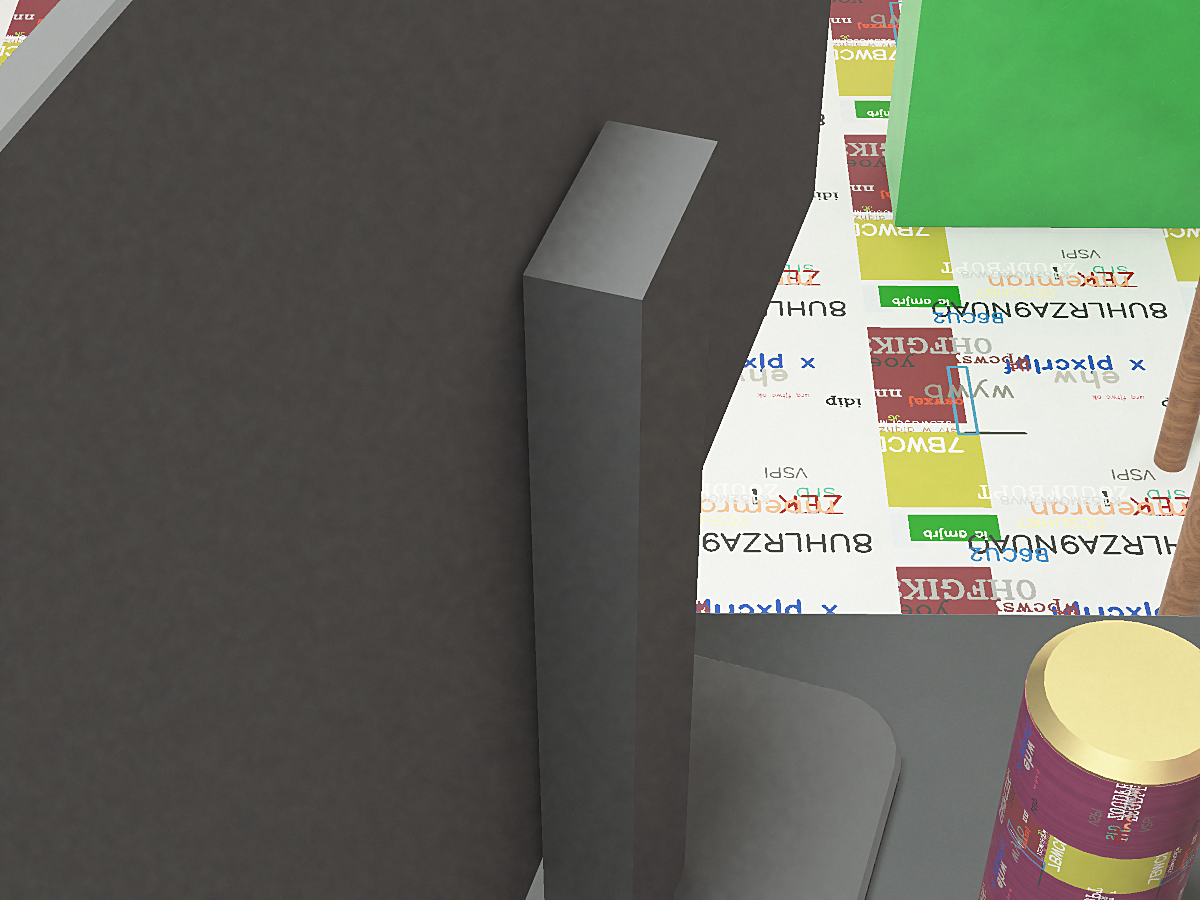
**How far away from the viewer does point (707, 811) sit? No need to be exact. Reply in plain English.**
Estimated at 66 centimetres.

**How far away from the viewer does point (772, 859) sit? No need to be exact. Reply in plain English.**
Estimated at 65 centimetres.

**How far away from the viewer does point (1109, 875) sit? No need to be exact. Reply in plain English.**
Estimated at 55 centimetres.

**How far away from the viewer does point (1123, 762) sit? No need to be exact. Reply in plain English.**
Estimated at 52 centimetres.

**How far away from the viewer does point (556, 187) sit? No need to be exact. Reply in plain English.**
Estimated at 44 centimetres.

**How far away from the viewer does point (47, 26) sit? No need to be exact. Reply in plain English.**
Estimated at 24 centimetres.

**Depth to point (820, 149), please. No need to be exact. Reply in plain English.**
215 centimetres or so.

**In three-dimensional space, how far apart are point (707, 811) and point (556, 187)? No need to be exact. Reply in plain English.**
28 centimetres or so.

